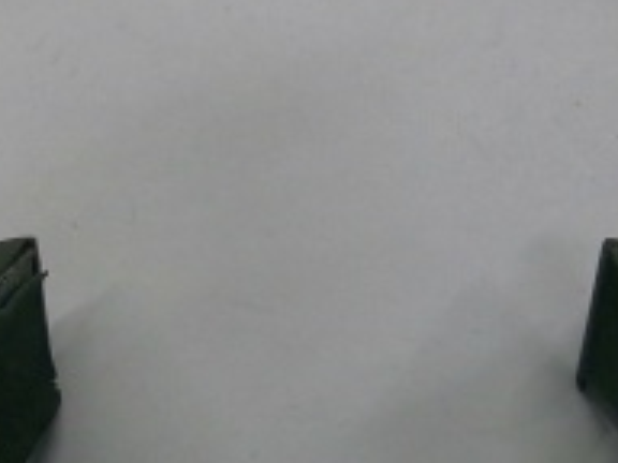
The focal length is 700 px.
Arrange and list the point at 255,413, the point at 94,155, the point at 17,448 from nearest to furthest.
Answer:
the point at 17,448
the point at 255,413
the point at 94,155

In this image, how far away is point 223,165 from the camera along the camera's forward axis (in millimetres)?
123

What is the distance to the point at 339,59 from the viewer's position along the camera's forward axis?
0.451 ft

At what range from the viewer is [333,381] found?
0.105 metres

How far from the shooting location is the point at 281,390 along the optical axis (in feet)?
0.340

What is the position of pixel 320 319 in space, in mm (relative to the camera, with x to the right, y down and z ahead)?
(2, 14, 110)

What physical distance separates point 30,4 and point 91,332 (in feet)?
0.239

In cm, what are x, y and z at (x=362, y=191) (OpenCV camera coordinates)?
(0.9, -0.7, 12.3)

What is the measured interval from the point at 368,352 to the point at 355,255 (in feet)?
0.056

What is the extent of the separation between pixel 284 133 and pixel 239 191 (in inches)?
0.58

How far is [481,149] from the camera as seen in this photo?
0.129 metres

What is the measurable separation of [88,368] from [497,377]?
62 mm

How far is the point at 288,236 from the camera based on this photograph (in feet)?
0.384

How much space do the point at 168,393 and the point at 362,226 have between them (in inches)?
1.67

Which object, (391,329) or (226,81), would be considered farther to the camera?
(226,81)

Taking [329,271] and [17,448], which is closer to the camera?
[17,448]

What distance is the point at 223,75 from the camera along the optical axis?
134mm

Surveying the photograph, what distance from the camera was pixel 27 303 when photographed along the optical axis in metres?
0.083

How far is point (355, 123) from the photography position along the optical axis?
0.130 meters

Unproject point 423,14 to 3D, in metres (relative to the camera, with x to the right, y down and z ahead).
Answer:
(0.023, -0.043, 0.145)

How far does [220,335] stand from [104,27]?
6.9 cm

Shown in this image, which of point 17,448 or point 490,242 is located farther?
point 490,242

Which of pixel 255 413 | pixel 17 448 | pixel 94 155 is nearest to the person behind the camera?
pixel 17 448
